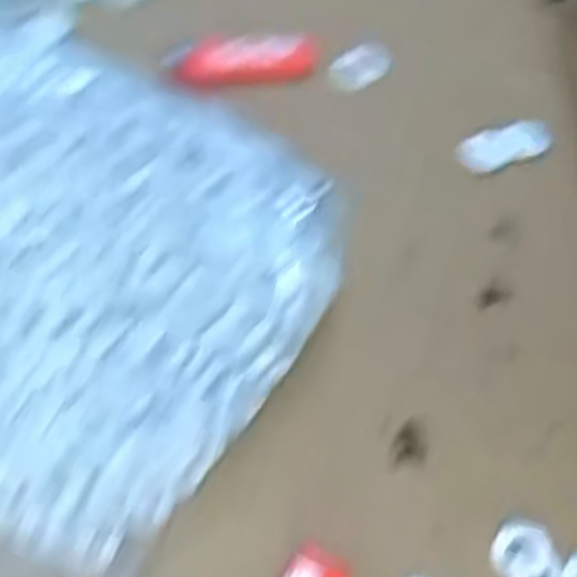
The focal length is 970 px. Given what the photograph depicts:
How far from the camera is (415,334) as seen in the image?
480 mm

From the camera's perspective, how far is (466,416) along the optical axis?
468 mm

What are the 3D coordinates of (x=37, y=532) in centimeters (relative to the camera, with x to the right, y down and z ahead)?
(-10.5, 10.2, 40.6)

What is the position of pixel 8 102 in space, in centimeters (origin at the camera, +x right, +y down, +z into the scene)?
(-13.5, -8.9, 45.2)

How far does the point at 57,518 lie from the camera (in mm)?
410

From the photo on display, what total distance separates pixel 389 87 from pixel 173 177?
0.491ft

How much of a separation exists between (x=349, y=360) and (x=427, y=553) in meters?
0.092

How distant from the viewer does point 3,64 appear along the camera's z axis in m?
0.466

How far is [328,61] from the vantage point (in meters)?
0.534

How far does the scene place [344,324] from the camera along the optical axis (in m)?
0.475

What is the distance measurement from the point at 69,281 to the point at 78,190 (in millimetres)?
43

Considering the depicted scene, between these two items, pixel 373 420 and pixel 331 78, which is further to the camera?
pixel 331 78

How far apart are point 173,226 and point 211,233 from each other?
1.8 centimetres

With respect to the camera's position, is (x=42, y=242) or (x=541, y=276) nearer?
(x=42, y=242)

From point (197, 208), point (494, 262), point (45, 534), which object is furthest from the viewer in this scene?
point (494, 262)

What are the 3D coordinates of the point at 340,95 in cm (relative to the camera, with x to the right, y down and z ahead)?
(2.8, -10.6, 52.9)

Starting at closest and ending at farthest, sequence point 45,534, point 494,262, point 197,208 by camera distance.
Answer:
point 45,534 → point 197,208 → point 494,262

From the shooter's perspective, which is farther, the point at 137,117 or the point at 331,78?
the point at 331,78

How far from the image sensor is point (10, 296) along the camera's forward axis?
1.383 feet

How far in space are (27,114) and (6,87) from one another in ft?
0.063

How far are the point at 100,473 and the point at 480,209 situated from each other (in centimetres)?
23.4

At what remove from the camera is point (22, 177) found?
1.424 ft

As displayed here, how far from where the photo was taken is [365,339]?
47.5cm
